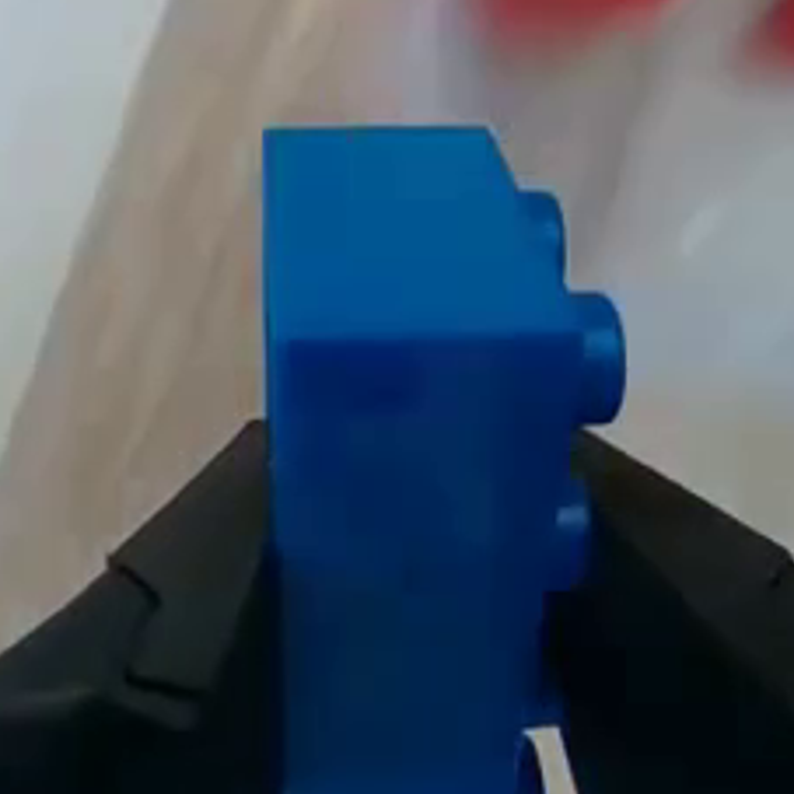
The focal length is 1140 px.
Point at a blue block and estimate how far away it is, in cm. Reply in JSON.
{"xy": [442, 358], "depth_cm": 7.2}
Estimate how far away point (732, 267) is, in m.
0.25
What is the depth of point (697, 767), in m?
0.07
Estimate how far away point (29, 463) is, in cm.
21.8
